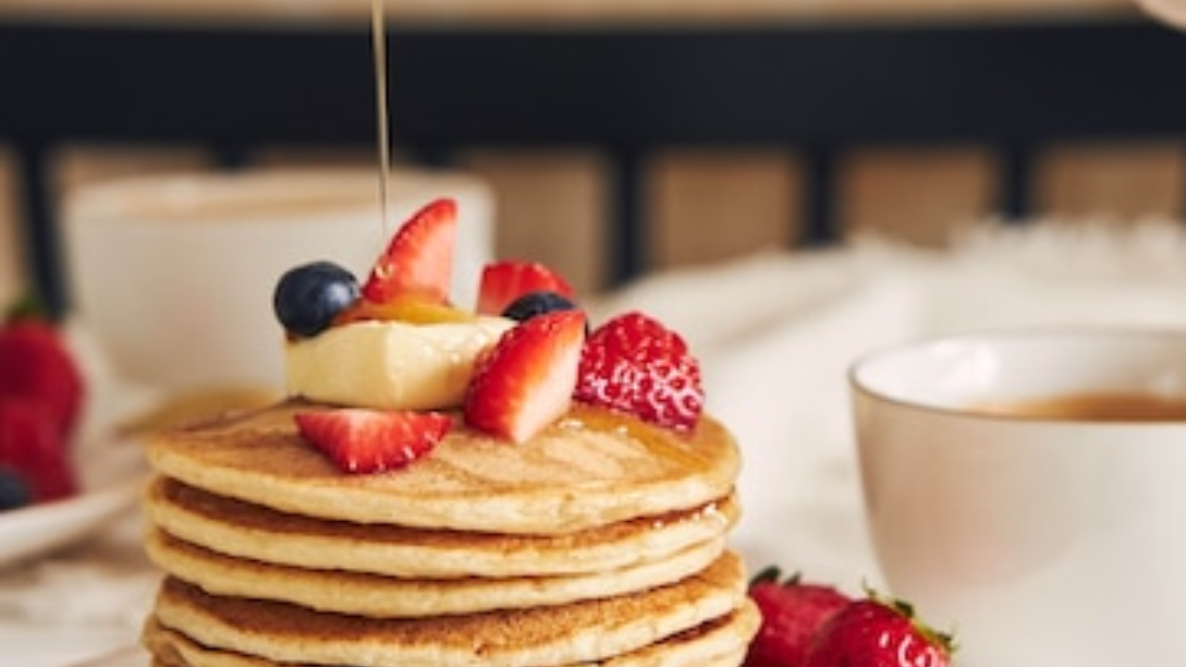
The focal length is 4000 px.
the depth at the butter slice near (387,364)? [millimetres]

Maybe 673 millimetres.

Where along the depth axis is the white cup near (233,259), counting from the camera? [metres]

Estimated at 1.001 metres.

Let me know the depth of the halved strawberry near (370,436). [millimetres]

Depth: 654 millimetres.

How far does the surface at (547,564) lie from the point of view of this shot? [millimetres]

About 643 millimetres from the camera.

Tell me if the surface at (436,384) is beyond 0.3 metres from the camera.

yes

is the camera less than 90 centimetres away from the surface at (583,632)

yes

